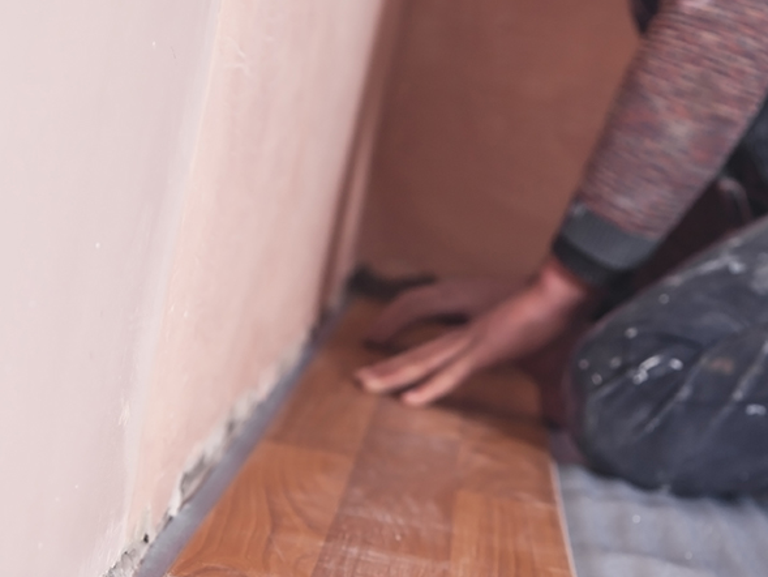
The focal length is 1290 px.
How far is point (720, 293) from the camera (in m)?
0.826
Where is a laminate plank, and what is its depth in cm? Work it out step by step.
Location: (398, 521)
Endpoints: (234, 484), (570, 560)
Apparent span = √((570 - 234)² + (560 - 484)²) = 344 px
Real span ≈ 19.0 cm
Distance from the camera = focal length · real span / apparent span = 1290 · 19.0 / 344 = 71.2 cm
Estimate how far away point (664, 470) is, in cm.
83.9
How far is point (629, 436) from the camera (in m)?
0.836
